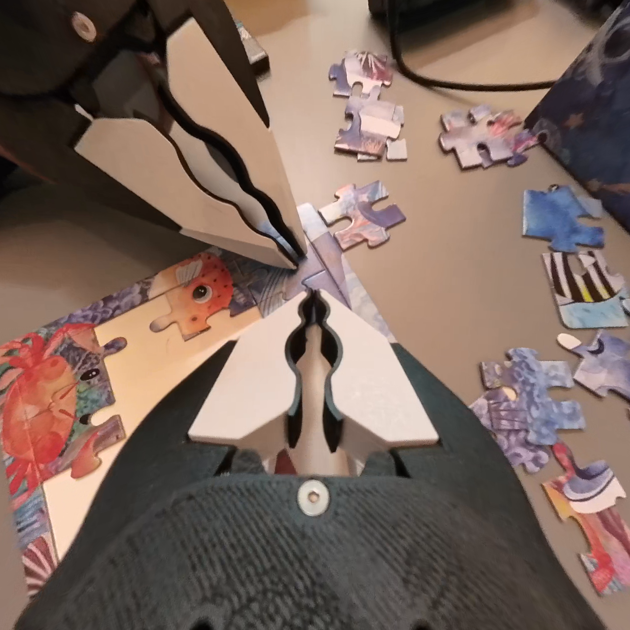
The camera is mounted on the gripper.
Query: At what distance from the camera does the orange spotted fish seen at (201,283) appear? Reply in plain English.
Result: The camera depth at the orange spotted fish seen at (201,283) is 164 millimetres.
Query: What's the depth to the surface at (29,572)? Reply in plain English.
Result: The surface at (29,572) is at a depth of 128 millimetres.
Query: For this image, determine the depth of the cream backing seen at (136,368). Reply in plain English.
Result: The camera is separated from the cream backing seen at (136,368) by 152 millimetres.
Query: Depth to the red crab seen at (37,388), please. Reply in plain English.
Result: The range from the camera to the red crab seen at (37,388) is 151 millimetres.
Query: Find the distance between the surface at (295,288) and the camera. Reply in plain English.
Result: Judging by eye, the surface at (295,288) is 161 millimetres from the camera.
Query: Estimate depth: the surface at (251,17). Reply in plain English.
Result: The camera sees the surface at (251,17) at a depth of 224 millimetres.
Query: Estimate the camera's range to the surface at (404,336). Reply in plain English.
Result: From the viewpoint of this photo, the surface at (404,336) is 151 millimetres away.
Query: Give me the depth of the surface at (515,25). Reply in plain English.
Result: The surface at (515,25) is at a depth of 211 millimetres.
